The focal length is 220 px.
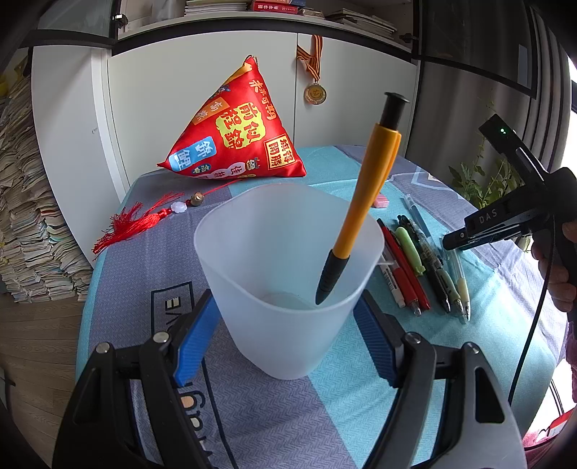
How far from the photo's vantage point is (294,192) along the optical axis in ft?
0.379

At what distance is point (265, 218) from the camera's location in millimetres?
121

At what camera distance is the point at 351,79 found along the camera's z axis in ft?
1.816

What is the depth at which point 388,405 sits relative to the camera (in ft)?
0.322

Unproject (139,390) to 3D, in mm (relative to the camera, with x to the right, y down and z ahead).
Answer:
(-100, 103, 93)

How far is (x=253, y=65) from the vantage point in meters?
0.254

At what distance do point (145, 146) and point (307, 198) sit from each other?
0.576 meters

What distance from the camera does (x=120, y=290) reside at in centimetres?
15.3

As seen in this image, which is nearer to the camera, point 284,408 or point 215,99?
point 284,408

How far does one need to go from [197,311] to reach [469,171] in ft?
2.269

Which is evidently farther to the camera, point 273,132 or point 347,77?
point 347,77

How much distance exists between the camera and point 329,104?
59.1cm

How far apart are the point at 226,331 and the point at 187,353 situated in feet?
0.248

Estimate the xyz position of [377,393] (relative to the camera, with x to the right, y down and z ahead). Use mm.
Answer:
(55, 100, 106)

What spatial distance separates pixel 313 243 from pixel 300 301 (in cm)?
5.2

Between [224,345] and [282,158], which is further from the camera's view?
[282,158]

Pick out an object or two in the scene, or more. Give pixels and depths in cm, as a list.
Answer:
- orange pen [364, 202]: 6.4 cm
- red tassel [137, 224]: 21.6 cm
- medal [316, 94]: 54.3 cm
- red pyramid cushion [234, 137]: 24.3 cm
- frosted plastic cup [289, 274]: 14.9 cm

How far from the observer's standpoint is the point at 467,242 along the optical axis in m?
0.180
